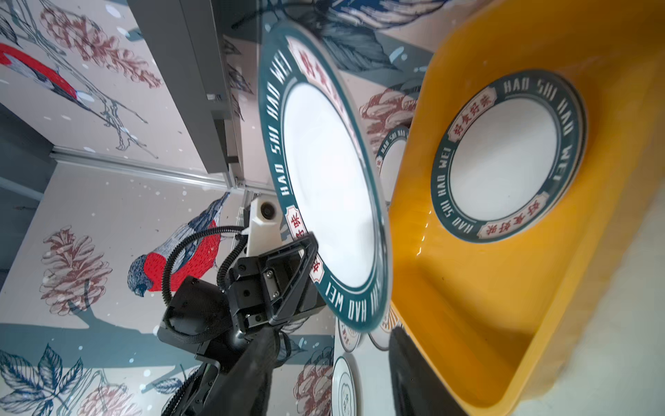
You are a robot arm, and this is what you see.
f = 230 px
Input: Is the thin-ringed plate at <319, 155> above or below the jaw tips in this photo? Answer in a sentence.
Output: In the photo, the thin-ringed plate at <319, 155> is above the jaw tips.
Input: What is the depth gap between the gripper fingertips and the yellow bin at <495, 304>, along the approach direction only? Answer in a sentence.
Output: Depth-wise, along the approach, the yellow bin at <495, 304> lies in front of the fingers by 12.3 centimetres.
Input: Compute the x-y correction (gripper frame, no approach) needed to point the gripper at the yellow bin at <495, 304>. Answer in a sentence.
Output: In the gripper's frame, pointing the fingers straight at the yellow bin at <495, 304> calls for a shift of 18.6 centimetres right and 12.3 centimetres down.
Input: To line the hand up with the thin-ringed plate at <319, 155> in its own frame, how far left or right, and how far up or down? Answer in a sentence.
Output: In the end effector's frame, pointing the fingers straight at the thin-ringed plate at <319, 155> calls for a shift of 0.6 centimetres left and 4.1 centimetres up.
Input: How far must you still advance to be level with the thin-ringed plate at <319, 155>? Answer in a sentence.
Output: Only counting the approach direction, the thin-ringed plate at <319, 155> is forward of the fingertip plane by 10.5 centimetres.
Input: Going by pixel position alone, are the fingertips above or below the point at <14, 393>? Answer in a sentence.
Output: The fingertips appear above the point at <14, 393> in the picture.
